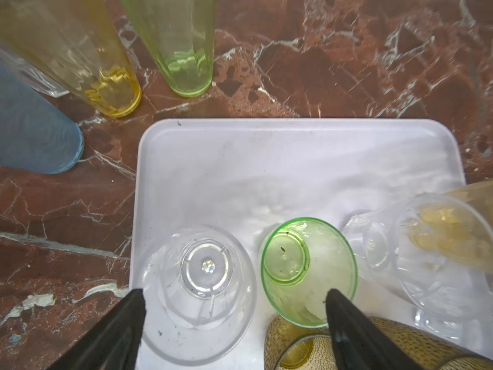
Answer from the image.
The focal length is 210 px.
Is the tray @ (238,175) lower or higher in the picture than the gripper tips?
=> Higher.
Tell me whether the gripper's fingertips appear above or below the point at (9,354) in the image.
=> Above.
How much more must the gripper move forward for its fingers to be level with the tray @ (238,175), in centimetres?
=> Roughly 16.3 centimetres.
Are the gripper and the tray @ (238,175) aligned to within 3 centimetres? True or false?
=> true
